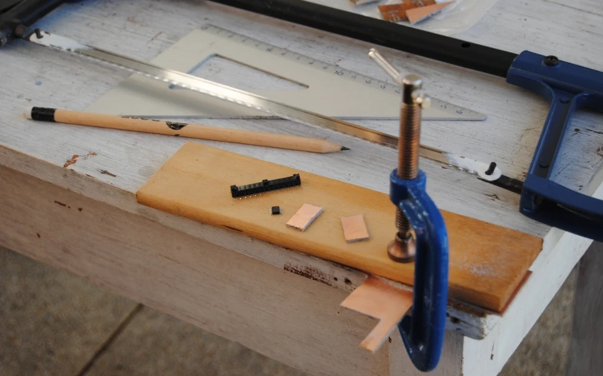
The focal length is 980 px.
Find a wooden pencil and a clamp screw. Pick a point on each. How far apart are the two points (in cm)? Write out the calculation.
Wooden pencil: at (182, 129), depth ≈ 57.0 cm
Clamp screw: at (408, 162), depth ≈ 43.3 cm
Gap in the image plane ≈ 11.9 cm
Depth gap = 57.0 - 43.3 = 13.7 cm
Total distance = √(gap in the image plane² + depth gap²) = √(11.9² + 13.7²) = 18.1 cm
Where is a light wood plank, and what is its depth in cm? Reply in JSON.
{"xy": [326, 238], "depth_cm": 49.3}
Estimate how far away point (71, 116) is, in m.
0.580
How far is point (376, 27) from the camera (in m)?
0.640
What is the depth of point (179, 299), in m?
0.619
